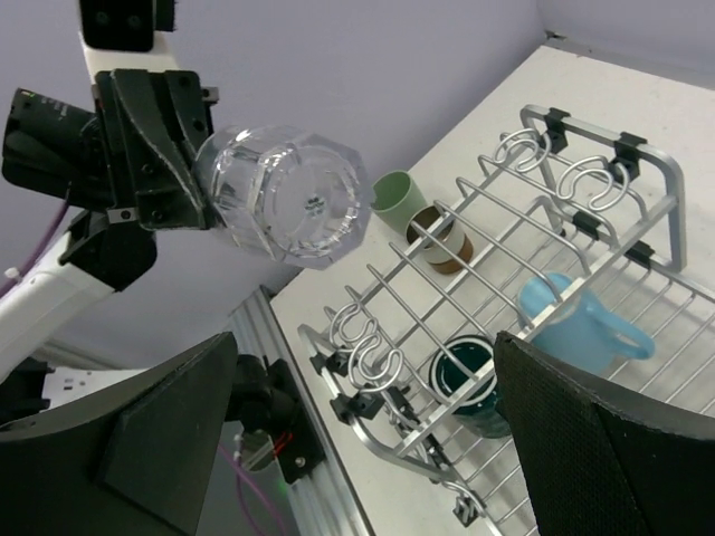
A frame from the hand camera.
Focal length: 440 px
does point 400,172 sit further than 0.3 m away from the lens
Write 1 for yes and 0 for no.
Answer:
1
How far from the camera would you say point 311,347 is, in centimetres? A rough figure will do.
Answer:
39 cm.
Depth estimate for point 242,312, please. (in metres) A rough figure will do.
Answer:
0.88 m.
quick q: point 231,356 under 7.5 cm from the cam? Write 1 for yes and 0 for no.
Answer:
0
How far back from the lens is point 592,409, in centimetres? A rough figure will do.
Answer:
8 cm.
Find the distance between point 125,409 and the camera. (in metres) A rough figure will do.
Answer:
0.08 m.
